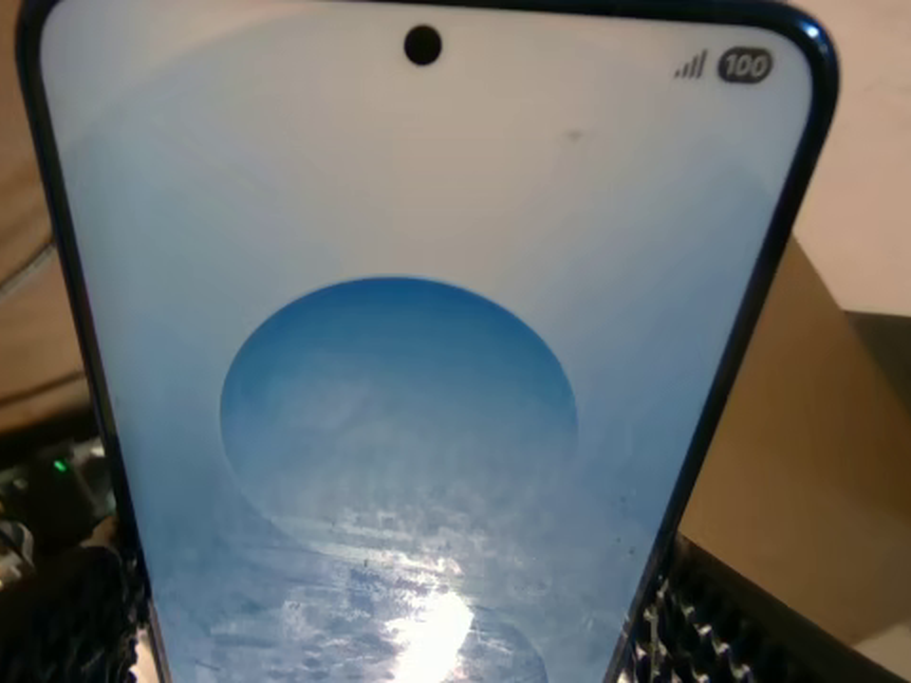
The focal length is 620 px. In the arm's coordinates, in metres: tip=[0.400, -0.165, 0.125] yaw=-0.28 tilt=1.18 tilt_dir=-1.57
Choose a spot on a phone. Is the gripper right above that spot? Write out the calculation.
Phone: pixel (424, 211)
Spot straight below the gripper: (391, 560)
Error right in the picture ≈ 0.029 m
Error up in the picture ≈ 0.034 m
Picture right, in the arm's axes = (cos(yaw), sin(yaw)) = (cos(-0.28), sin(-0.28)) = (0.961, -0.276)
Picture up, in the arm's axes = (-sin(yaw), cos(yaw)) = (0.276, 0.961)
Move = error right · picture right + error up · picture up = 0.029 · (0.961, -0.276) + 0.034 · (0.276, 0.961) = (0.037, 0.025) m
Goal = tip + move = (0.400, -0.165) + (0.037, 0.025) = (0.437, -0.140) m
Distance to move = √(0.037² + 0.025²) = 0.045 m
Lined up (within 0.02 m)? 0.045 ≥ 0.02, so no
